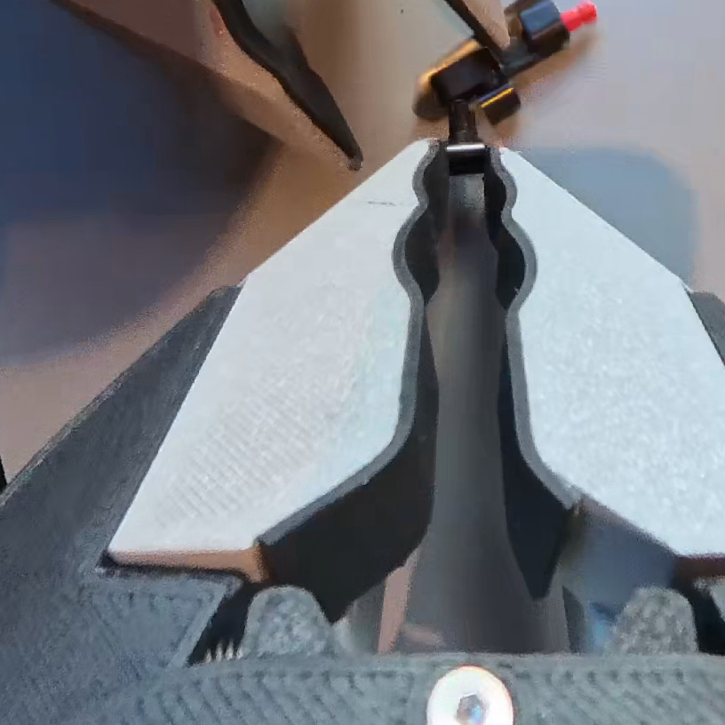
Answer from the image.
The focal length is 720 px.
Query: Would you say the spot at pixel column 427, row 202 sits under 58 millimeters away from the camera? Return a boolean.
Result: False
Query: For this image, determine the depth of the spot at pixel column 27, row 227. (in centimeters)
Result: 19.8
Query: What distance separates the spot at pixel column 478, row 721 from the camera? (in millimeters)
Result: 58
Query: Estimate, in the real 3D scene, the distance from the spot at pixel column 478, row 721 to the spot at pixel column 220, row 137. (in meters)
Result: 0.152
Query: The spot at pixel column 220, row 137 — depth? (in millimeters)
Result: 177
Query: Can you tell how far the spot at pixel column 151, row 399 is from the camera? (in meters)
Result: 0.086
